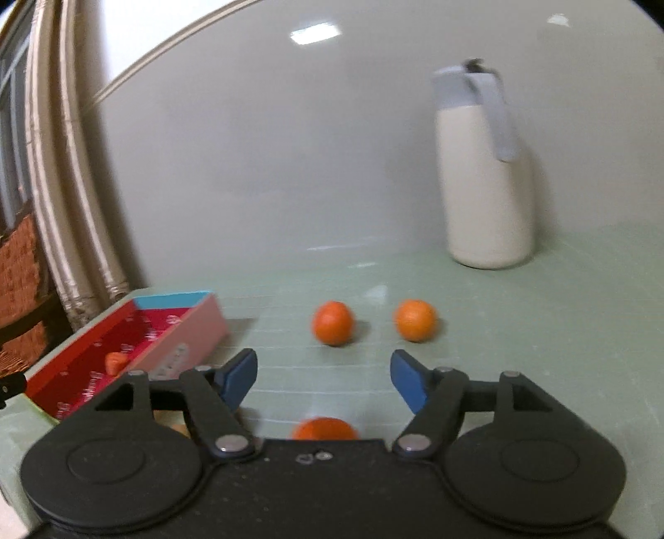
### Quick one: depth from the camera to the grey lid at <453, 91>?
The grey lid at <453, 91> sits about 29.0 cm away.

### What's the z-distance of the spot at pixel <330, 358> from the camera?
27.5 cm, roughly.

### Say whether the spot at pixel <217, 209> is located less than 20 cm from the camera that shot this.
no

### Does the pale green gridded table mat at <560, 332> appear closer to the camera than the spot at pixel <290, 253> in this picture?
yes

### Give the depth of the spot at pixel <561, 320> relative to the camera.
Around 22.5 cm.

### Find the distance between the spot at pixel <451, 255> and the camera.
Maybe 40.5 cm.

